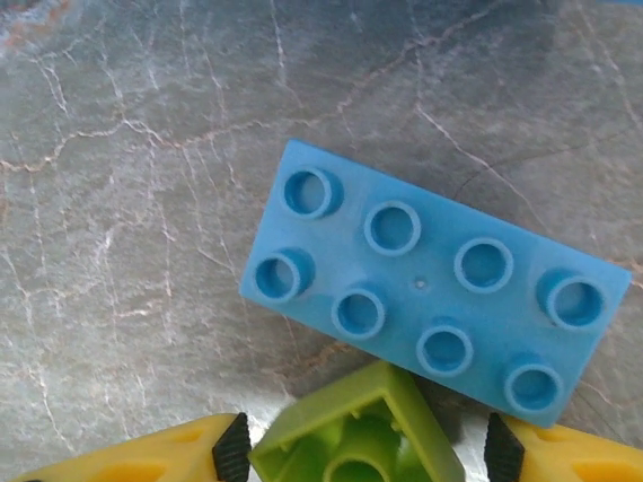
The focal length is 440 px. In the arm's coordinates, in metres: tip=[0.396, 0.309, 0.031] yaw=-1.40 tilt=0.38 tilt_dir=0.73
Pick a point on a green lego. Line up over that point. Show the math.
Green lego: pixel (371, 424)
Where the gripper would land: (367, 433)
Gap right in the picture ≈ 0.001 m
Gap up in the picture ≈ 0.003 m
Picture right, in the arm's axes = (cos(yaw), sin(yaw)) = (cos(-1.40), sin(-1.40)) = (0.170, -0.985)
Picture up, in the arm's axes = (-sin(yaw), cos(yaw)) = (0.985, 0.170)
Move = gap right * picture right + gap up * picture up = 0.001 * (0.170, -0.985) + 0.003 * (0.985, 0.170) = (0.003, 0.000) m
Goal = tip + move = (0.396, 0.309) + (0.003, 0.000) = (0.399, 0.309) m
Distance to move = sqrt(0.003^2 + 0.000^2) = 0.003 m
Lined up to begin with (within 0.02 m)? 0.003 < 0.02, so yes
